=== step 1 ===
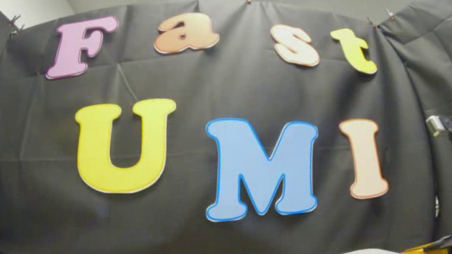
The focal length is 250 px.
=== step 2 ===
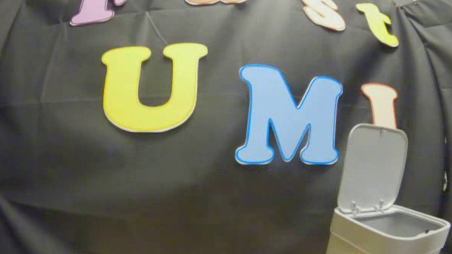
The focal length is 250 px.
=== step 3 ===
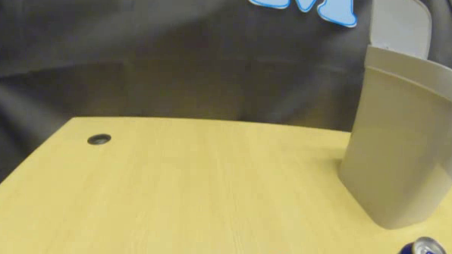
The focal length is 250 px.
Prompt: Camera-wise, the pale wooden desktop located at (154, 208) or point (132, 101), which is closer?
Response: the pale wooden desktop located at (154, 208)

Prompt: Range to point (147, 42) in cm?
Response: 53.2 centimeters

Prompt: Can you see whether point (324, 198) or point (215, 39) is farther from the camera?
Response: point (215, 39)

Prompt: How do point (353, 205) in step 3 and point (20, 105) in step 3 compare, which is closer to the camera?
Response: point (353, 205) in step 3

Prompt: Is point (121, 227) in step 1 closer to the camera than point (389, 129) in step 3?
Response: no

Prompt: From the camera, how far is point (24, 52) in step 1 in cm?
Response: 67.2 centimeters

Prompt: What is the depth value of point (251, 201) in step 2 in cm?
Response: 63.4 centimeters

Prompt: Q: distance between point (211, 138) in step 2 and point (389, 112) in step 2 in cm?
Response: 56.6 centimeters

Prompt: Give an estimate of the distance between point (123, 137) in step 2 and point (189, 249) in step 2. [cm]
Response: 40.9 centimeters

